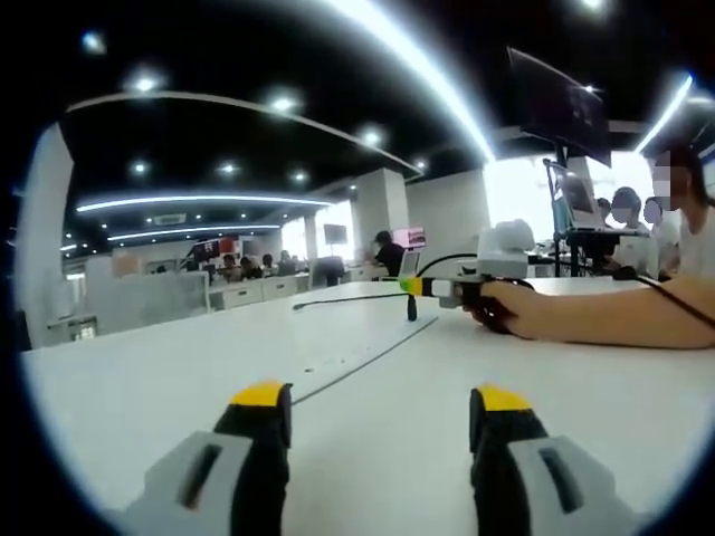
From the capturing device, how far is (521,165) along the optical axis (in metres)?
3.756

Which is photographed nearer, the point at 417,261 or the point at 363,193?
the point at 417,261

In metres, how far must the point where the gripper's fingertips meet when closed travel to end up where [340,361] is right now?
0.146

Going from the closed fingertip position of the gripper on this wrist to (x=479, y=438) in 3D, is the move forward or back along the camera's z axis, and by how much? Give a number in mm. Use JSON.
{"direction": "back", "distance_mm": 48}

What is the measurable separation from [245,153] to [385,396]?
432.5 centimetres

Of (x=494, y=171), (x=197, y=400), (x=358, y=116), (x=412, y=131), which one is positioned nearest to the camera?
(x=197, y=400)

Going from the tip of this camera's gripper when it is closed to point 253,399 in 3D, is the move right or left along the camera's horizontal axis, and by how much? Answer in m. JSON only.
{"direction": "left", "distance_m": 0.053}

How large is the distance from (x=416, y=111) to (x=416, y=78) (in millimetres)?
723

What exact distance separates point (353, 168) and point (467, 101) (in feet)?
9.401

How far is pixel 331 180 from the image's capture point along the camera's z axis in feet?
17.005

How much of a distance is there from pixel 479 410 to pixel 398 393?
11.1 cm

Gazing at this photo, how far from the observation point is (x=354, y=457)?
4.34 inches

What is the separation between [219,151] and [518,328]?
14.117 ft

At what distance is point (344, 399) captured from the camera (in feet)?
0.588

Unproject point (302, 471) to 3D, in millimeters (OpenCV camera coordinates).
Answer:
(-42, 113, 96)

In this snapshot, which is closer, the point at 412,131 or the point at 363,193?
the point at 412,131

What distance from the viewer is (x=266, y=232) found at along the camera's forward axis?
18.784ft

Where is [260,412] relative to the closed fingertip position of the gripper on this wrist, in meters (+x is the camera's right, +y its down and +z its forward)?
(-0.047, 0.009, -0.043)

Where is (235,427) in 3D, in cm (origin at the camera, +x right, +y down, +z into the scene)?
(-6.2, 6.6, 7.4)

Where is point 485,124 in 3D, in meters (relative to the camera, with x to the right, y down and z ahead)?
(1.829, -2.517, 2.989)

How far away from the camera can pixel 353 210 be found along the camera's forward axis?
628.5 cm

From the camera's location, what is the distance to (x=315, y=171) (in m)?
4.534

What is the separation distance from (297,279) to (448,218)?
3926mm

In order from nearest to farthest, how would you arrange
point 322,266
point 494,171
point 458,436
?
point 458,436
point 322,266
point 494,171

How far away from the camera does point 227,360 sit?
0.859 feet

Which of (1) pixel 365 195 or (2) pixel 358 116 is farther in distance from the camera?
(1) pixel 365 195

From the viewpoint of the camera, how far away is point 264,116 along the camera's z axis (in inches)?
95.72
